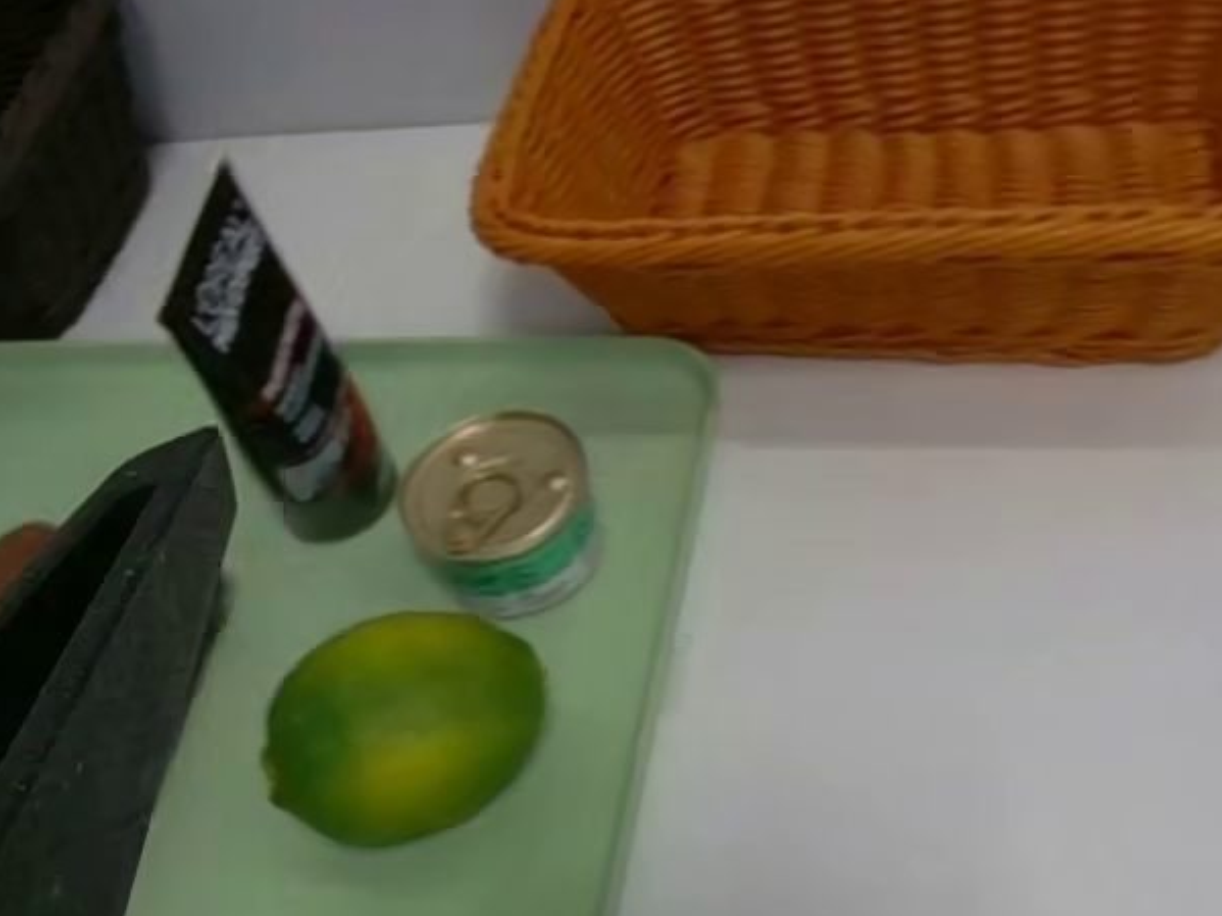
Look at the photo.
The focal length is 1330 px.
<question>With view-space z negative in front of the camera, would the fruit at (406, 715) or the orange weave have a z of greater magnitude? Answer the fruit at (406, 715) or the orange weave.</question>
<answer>the orange weave</answer>
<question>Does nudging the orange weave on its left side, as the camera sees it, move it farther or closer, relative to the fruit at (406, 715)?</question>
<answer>farther</answer>
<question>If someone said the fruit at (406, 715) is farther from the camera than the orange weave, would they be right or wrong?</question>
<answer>wrong</answer>
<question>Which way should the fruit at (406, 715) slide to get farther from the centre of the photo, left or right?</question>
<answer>left</answer>
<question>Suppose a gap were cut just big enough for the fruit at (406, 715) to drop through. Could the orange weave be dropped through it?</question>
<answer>no</answer>
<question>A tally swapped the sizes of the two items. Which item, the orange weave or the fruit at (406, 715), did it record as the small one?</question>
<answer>the orange weave</answer>
